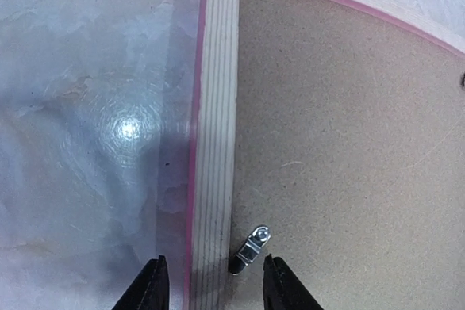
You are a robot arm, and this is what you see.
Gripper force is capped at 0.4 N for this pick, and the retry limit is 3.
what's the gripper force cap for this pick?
0.4 N
right of the claw: the small metal clip @ (251,249)? Reply YES or NO.
YES
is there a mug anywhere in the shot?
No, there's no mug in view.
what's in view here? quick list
small silver and black piece, white ribbed strip with pink edge, shiny bluish sheet, grey-brown surface, black gripper tips
Along the approach axis, how far is the small metal clip @ (251,249) ahead of the jaws?
Approx. 0.015 m.
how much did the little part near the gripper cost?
Can't tell its price from a photo.
